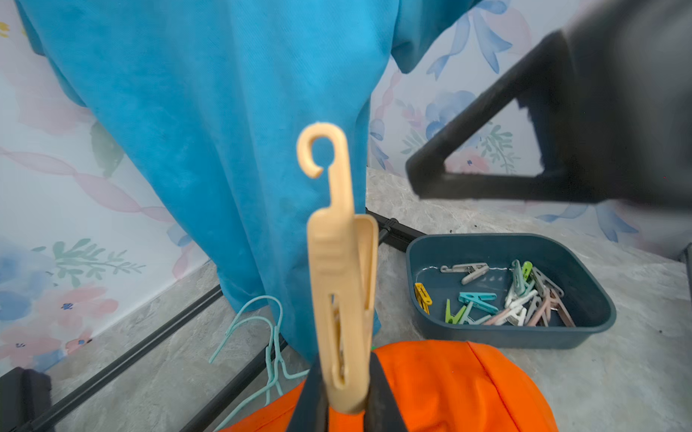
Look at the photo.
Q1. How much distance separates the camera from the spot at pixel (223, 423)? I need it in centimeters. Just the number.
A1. 30.9

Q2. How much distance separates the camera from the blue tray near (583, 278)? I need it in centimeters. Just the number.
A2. 35.5

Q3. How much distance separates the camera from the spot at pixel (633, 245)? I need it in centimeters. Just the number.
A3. 49.9

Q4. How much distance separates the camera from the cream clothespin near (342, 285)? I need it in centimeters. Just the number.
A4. 6.9

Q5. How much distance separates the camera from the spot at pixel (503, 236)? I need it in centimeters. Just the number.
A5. 42.1

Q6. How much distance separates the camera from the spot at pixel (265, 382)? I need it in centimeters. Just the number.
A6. 34.4

